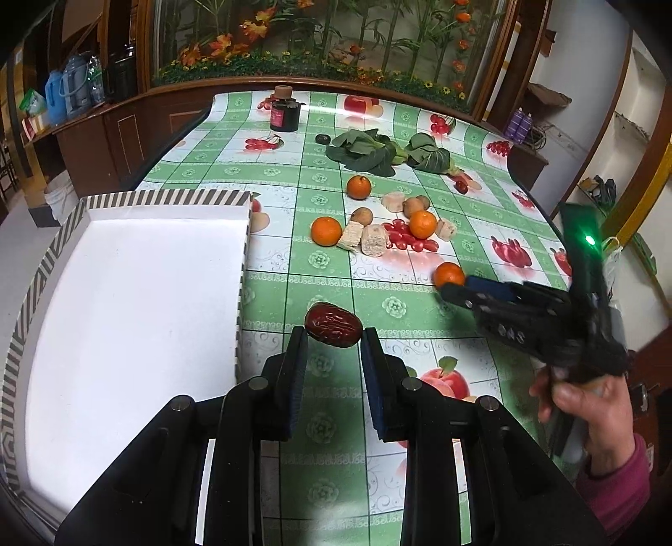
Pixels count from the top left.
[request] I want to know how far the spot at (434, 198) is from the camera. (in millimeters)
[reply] About 370 millimeters.
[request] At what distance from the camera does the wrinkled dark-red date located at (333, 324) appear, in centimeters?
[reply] About 11.8 centimeters.
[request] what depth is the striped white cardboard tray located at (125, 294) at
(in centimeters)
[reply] About 18.0 centimeters.
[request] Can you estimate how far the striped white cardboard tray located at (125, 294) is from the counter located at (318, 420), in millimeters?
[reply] About 198 millimeters.
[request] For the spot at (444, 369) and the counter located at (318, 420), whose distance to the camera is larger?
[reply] The spot at (444, 369).
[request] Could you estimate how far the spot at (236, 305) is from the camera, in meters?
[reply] About 0.203 meters.
